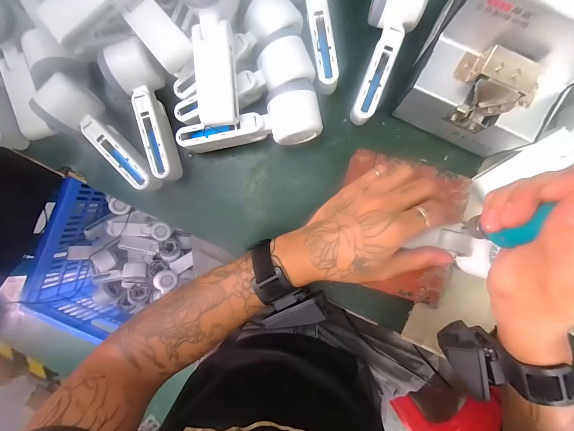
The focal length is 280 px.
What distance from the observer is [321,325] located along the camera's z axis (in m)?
0.498

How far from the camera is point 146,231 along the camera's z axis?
0.762m

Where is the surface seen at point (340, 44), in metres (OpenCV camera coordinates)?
(0.064, -0.204, 0.330)

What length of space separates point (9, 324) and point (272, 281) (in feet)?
4.011

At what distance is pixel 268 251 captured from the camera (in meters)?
0.282

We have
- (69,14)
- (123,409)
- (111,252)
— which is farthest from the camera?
(111,252)

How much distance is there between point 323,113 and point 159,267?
0.676 meters

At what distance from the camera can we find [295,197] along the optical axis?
34.9 centimetres

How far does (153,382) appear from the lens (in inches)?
11.16

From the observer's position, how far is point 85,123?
315mm

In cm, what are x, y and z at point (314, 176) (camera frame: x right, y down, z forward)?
(3.5, -4.9, 35.0)

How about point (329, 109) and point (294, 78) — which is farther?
point (329, 109)

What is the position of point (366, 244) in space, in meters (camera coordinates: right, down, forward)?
(0.070, 0.025, 0.242)

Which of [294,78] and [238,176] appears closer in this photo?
[294,78]

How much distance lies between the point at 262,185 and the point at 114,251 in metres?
0.605

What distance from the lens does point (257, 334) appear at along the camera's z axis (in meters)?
0.458

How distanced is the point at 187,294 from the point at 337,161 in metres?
0.233

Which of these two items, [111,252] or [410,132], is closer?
[410,132]

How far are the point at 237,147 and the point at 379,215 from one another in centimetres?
20.1

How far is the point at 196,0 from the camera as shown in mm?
266

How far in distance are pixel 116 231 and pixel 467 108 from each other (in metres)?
0.804

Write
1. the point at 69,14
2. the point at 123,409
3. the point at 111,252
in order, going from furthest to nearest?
1. the point at 111,252
2. the point at 69,14
3. the point at 123,409

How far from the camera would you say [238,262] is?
288 millimetres
